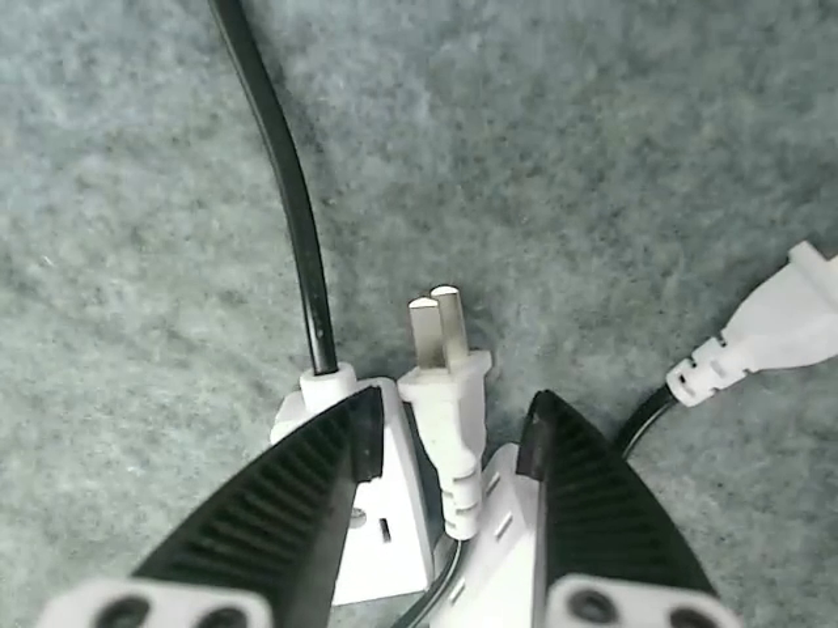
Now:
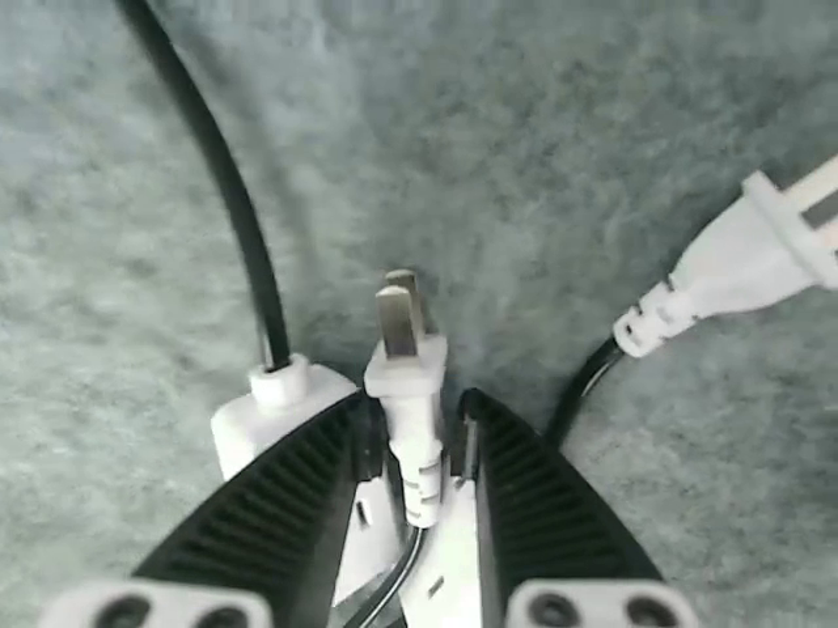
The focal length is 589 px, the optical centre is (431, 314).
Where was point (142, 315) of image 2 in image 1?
[227, 343]
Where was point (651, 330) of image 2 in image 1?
[704, 381]
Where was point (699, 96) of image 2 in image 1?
[753, 173]
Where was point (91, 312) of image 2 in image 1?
[180, 337]
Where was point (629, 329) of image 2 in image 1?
[682, 379]
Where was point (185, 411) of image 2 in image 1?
[254, 436]
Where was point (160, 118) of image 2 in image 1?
[271, 167]
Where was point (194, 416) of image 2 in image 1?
[261, 441]
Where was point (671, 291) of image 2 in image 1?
[723, 346]
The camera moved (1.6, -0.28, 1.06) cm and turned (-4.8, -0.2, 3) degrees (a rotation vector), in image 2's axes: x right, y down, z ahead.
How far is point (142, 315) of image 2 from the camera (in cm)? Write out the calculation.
Match in image 1: (227, 343)
Lens distortion: small
With the camera's turn undone = (227, 343) rotated by (4.8, 0.2, -3) degrees = (230, 304)
Parallax in x = 230 - 142 = 88 px
Pixels from centre = 230 - 431 = -201 px
Depth = (focal length · move right - pixels from centre · move ahead) / parallax = (589 · 1.6 - (-201) · 1.06) / 88 = (942.4 - (-213.06)) / 88 = 1155.46 / 88 = 13.1 cm
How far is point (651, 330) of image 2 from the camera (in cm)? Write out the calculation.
Match in image 1: (704, 381)
Lens distortion: small
With the camera's turn undone = (704, 381) rotated by (4.8, 0.2, -3) degrees = (707, 317)
Parallax in x = 707 - 651 = 56 px
Pixels from centre = 707 - 431 = 276 px
Depth = (focal length · move right - pixels from centre · move ahead) / parallax = (589 · 1.6 - 276 · 1.06) / 56 = (942.4 - 292.56) / 56 = 649.84 / 56 = 11.6 cm
